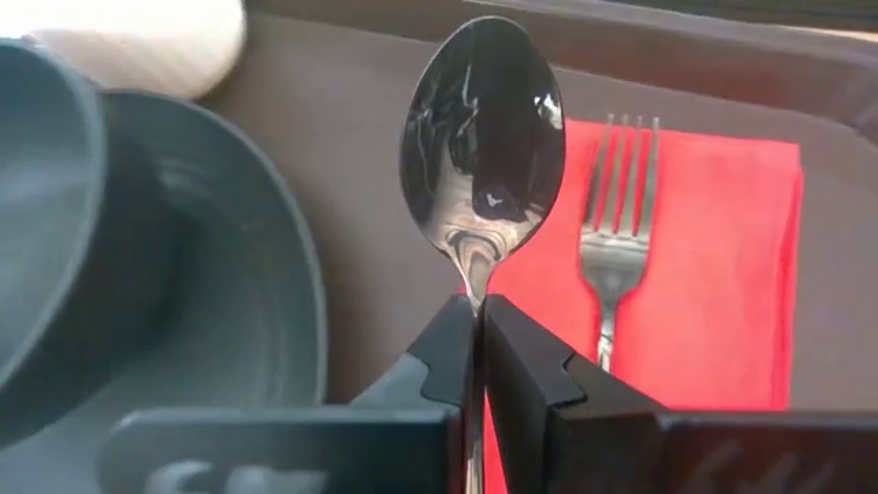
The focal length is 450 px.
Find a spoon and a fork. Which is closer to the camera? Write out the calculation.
Spoon: at (483, 131), depth ≈ 10.8 cm
Fork: at (618, 231), depth ≈ 16.6 cm
Comparison: 10.8 < 16.6
Closer to the camera: spoon
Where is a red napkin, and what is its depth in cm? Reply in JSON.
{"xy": [703, 354], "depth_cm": 14.8}
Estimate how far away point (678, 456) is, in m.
0.035
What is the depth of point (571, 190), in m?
0.176
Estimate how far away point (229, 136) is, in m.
0.184
